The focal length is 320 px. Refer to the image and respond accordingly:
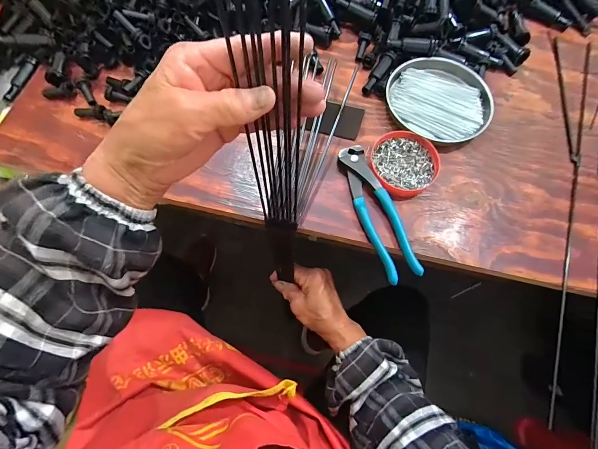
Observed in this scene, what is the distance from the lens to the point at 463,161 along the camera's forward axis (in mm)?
400

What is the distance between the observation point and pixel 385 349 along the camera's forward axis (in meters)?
0.375

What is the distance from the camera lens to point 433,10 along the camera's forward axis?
43.9 cm

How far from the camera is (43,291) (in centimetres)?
21.2

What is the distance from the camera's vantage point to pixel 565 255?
0.356m

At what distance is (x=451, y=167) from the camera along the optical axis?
1.299ft

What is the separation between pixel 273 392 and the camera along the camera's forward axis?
0.353 meters

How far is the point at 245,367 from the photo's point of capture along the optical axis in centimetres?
43.1

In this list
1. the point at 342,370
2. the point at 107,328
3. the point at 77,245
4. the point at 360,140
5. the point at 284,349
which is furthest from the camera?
the point at 284,349

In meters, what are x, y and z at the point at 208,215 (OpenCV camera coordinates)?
(-0.337, -0.032, 1.176)

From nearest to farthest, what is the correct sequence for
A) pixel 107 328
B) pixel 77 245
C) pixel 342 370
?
pixel 77 245 → pixel 107 328 → pixel 342 370

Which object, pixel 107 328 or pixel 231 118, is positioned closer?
pixel 231 118

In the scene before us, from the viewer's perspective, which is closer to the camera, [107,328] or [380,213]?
[107,328]

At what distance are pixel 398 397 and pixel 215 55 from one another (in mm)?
361

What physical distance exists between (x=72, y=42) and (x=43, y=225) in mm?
370

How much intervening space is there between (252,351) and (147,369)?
725 millimetres

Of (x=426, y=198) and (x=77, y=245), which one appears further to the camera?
(x=426, y=198)

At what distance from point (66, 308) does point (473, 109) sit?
48.5 cm

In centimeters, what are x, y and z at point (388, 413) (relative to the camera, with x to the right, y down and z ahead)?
(9.4, 19.9, 33.3)

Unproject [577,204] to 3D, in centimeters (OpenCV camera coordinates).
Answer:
(33.8, -2.4, 38.6)

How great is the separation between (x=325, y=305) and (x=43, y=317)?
0.937 ft

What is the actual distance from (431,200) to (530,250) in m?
0.117

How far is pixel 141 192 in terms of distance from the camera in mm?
230
